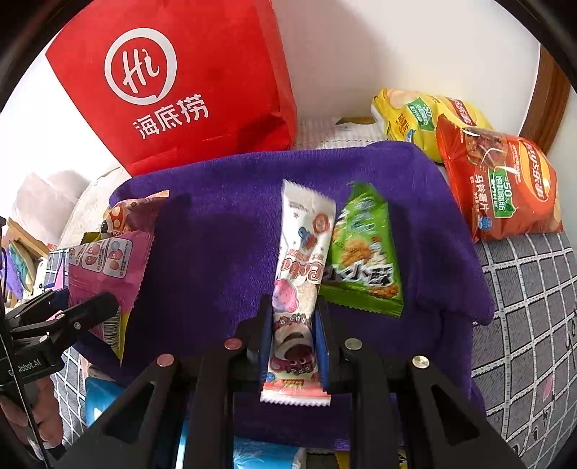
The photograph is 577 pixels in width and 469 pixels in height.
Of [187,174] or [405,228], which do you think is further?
[187,174]

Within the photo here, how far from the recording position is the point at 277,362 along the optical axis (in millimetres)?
96

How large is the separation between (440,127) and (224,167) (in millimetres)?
211

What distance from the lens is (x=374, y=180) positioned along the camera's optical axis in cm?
17.1

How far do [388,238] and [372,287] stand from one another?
0.106 feet

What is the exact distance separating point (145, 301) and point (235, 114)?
189mm

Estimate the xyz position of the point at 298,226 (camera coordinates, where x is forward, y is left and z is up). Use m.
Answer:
(0.121, -0.003, 0.011)

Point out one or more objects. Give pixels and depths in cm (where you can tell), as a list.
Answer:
- long white snack bar (303, 245): 12.0 cm
- blue pack (105, 397)
- yellow chip bag (415, 115): 16.8 cm
- red paper bag (173, 83): 13.1 cm
- towel (224, 245): 18.2 cm
- green packet (364, 252): 11.8 cm

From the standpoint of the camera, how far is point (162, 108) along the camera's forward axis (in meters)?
0.15

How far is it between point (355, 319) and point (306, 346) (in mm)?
53

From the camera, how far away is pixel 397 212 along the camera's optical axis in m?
0.17

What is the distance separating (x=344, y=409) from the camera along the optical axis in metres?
0.11

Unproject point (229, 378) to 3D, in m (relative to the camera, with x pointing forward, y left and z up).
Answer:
(0.062, 0.021, -0.044)

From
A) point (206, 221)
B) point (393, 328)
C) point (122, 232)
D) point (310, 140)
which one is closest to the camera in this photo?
point (393, 328)

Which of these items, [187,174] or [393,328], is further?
[187,174]

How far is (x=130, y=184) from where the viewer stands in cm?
21.0

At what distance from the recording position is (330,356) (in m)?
0.07

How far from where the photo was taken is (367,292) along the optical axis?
0.433 feet
